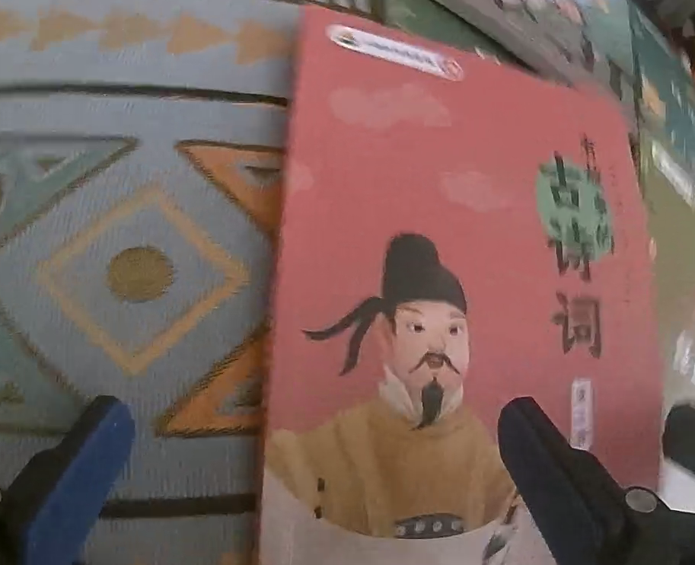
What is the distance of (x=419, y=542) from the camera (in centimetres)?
13.2

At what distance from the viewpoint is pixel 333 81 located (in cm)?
16.0

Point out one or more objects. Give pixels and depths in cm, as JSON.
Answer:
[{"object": "patterned rug", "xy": [14, 247], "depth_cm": 11.4}]

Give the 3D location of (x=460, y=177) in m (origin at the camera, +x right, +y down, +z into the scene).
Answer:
(0.043, -0.039, 0.168)

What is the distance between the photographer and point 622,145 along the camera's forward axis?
21.2cm

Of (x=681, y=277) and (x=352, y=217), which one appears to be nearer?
(x=352, y=217)

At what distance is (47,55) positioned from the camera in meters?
0.132

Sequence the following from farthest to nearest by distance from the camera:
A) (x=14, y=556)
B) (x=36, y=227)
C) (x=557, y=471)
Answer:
(x=36, y=227), (x=557, y=471), (x=14, y=556)

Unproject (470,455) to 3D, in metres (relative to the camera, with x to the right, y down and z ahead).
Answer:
(0.041, 0.056, 0.142)

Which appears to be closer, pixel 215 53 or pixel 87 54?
pixel 87 54

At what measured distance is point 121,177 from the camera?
133 millimetres

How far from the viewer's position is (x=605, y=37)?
263 millimetres

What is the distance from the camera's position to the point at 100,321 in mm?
120

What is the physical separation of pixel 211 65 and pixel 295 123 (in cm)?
4.4

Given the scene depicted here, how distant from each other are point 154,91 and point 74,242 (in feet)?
0.204

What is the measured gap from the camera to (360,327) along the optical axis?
0.461 feet

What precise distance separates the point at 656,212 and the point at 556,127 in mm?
82

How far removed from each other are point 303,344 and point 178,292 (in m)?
0.040
